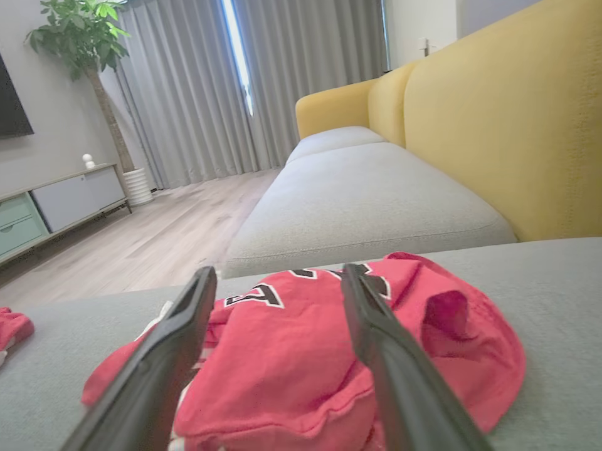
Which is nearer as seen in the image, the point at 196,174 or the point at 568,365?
the point at 568,365

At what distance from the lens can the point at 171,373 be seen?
6.8 centimetres

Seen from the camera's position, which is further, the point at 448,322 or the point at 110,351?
the point at 110,351

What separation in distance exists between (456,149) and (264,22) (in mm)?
3094

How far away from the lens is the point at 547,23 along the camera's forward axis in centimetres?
50.0

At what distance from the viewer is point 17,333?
13.84 inches

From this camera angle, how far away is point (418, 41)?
2131 millimetres

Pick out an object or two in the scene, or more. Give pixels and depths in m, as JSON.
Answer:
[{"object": "jersey", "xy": [280, 351], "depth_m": 0.170}]

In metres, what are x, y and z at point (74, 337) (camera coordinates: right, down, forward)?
(-0.276, 0.137, 0.342)

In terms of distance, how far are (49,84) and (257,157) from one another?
2.064 m

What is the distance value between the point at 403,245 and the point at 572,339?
32.3cm

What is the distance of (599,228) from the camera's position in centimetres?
47.8

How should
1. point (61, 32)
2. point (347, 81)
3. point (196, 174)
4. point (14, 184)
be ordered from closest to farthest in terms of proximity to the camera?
1. point (14, 184)
2. point (61, 32)
3. point (347, 81)
4. point (196, 174)

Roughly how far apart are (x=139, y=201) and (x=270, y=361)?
341.0 centimetres

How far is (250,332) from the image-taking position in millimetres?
178

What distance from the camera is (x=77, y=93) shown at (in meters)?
2.870

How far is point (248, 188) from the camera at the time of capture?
2.876 meters

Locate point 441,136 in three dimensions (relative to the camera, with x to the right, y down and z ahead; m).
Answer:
(0.410, -0.258, 0.959)
